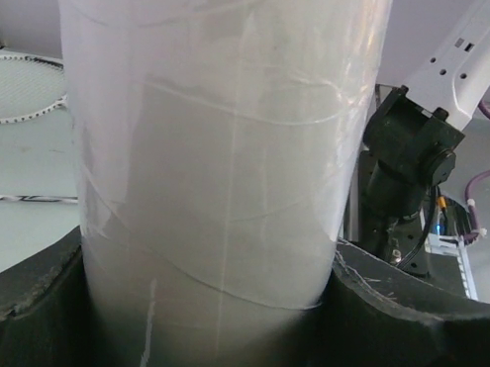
> Need the left-right offset of the white tube located at x=226, y=17 wrt the fingertips.
It comes to 4 mm to the right.
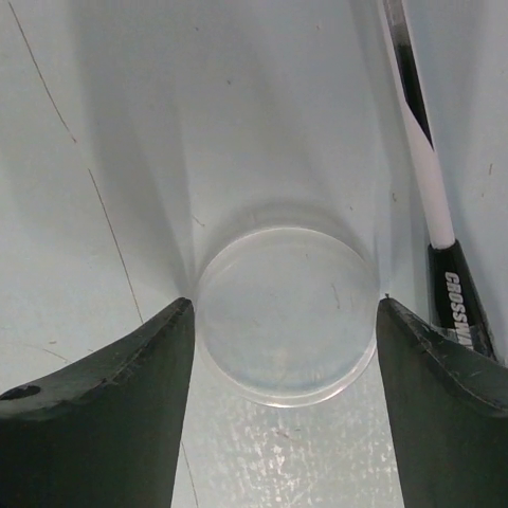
> Need the left-right offset of the white tube located at x=428, y=171 wrt the fingertips.
It comes to 44 mm to the right.
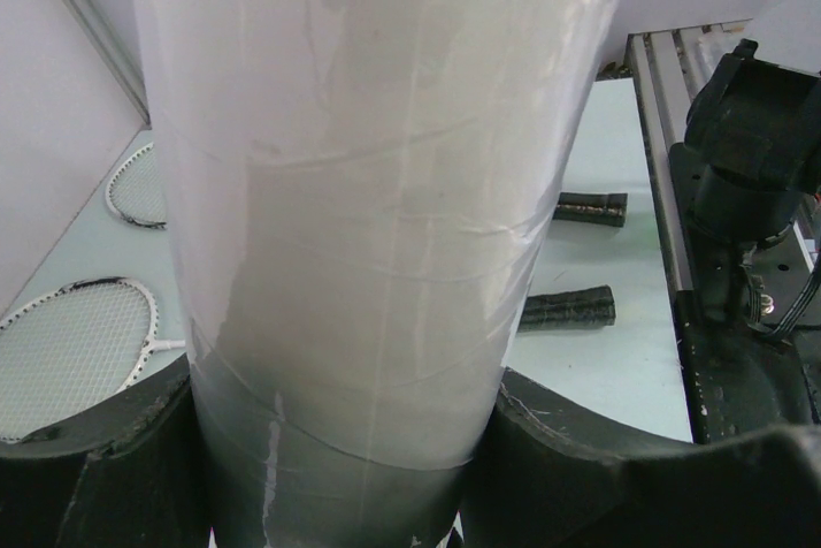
> Need the left-right offset of the white tube located at x=365, y=120 wrt the fingertips.
It comes to 4 mm to the right.
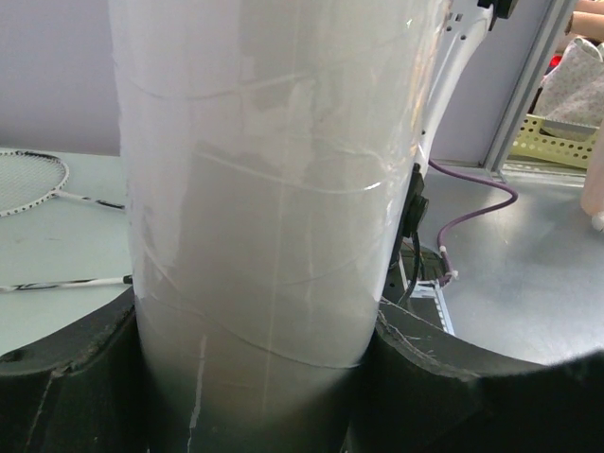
> Need the left-right offset of the white tube located at x=273, y=86 wrt the fingertips.
It comes to 4 mm to the right.
